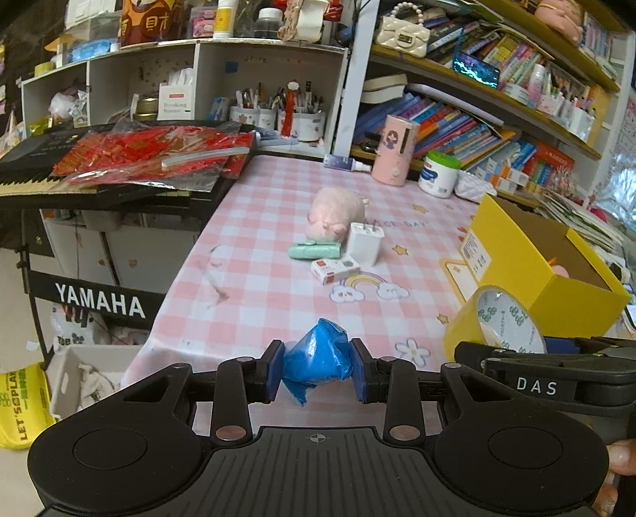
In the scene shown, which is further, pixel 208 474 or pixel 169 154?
pixel 169 154

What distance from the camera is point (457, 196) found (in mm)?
735

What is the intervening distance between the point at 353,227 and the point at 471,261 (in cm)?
21.9

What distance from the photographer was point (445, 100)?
664 millimetres

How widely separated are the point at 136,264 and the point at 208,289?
0.923 metres

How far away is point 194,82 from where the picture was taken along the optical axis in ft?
2.058

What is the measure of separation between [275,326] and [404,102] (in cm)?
72.3

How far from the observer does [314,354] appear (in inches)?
5.05

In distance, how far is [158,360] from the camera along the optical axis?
0.837 feet

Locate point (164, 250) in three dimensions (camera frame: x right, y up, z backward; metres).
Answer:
(-0.566, 0.089, -0.983)

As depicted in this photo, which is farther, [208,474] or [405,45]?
[405,45]

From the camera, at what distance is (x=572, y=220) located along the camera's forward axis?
2.020 feet

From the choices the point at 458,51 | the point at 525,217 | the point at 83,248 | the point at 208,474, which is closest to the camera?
the point at 208,474

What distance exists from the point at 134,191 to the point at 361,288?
405 mm

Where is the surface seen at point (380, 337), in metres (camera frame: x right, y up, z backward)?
(0.065, -0.067, -0.310)

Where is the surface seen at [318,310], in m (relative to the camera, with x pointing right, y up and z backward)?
(-0.001, -0.039, -0.325)

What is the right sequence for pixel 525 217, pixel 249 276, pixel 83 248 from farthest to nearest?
1. pixel 83 248
2. pixel 525 217
3. pixel 249 276

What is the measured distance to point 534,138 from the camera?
2.531 feet

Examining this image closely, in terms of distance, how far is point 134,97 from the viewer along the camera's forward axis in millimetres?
747

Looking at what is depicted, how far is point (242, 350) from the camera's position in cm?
26.7

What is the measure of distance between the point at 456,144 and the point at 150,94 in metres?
1.008

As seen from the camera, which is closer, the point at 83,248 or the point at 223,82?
the point at 223,82

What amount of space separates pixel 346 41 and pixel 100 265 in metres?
1.178
